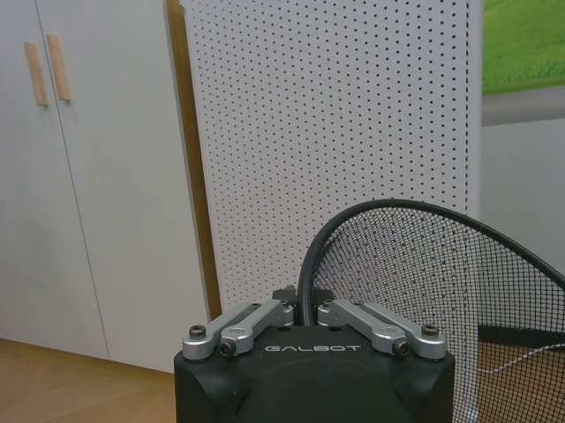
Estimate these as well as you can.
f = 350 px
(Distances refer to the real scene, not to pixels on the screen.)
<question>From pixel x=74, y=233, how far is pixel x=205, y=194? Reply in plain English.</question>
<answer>The direct distance between pixel x=74, y=233 and pixel x=205, y=194 works out to 477 millimeters.</answer>
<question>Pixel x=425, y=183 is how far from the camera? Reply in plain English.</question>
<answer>Measured from the camera, pixel x=425, y=183 is 609 millimeters away.</answer>
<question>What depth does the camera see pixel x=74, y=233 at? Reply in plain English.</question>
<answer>The range from the camera to pixel x=74, y=233 is 1033 millimeters.</answer>
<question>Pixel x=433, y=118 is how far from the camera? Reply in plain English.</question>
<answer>The camera is separated from pixel x=433, y=118 by 585 millimeters.</answer>
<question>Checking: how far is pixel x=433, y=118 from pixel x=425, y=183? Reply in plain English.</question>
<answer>The segment joining pixel x=433, y=118 and pixel x=425, y=183 has a length of 111 millimeters.</answer>
